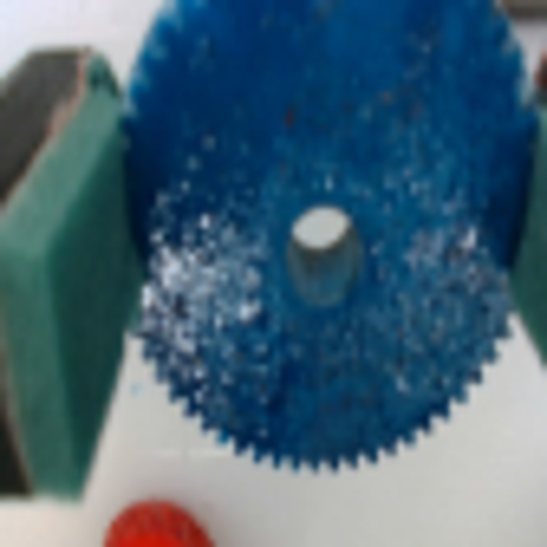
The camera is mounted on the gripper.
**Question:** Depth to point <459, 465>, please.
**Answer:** About 359 mm

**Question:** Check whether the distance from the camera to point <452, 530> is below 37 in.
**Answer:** Yes

